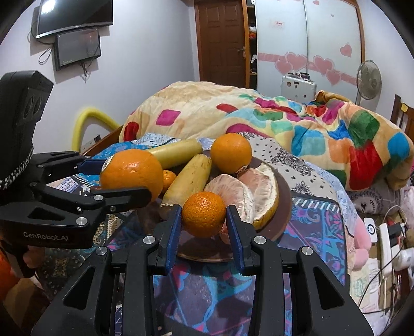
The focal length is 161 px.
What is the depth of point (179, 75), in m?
2.08
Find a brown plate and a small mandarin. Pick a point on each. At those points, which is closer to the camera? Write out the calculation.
Brown plate: at (283, 196), depth: about 17.5 cm
Small mandarin: at (203, 214), depth: about 10.8 cm
Depths: 10.8 < 17.5
Answer: small mandarin
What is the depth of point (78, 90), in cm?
84.2
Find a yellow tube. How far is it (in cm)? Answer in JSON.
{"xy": [85, 121], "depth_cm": 98.9}
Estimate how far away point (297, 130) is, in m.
0.43
